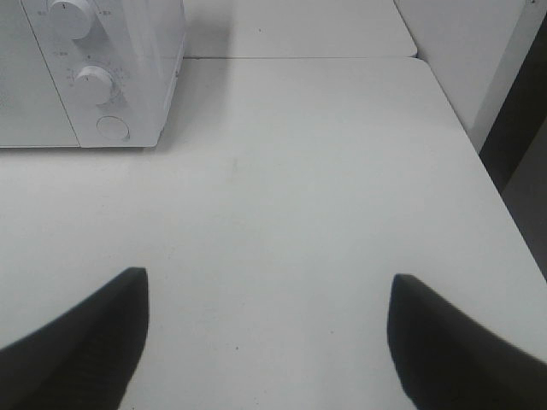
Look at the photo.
> Depth reading at the spot at pixel (216, 395)? In mm, please. A rough figure will do. Answer in JSON.
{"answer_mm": 313}
> Depth order question: does the spot at pixel (63, 395) come after the spot at pixel (347, 144) going away from the camera? Answer in JSON.
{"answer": false}
> Is the spot at pixel (126, 304) at less than 40 millimetres from the camera? Answer in JSON.
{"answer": false}
> What's the depth of the spot at pixel (426, 23) in this frame? In mm, please. A rough figure will do. Answer in JSON.
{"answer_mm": 640}
> What's the length of the vector from the spot at pixel (395, 108) to the spot at pixel (63, 395)? In mm, please. A rough figure will do. Answer in JSON.
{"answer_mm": 543}
> Distance to the spot at pixel (395, 108) exceeds distance to the spot at pixel (375, 192) by how much? In mm, please. A rough figure will do. Answer in JSON.
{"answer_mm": 103}
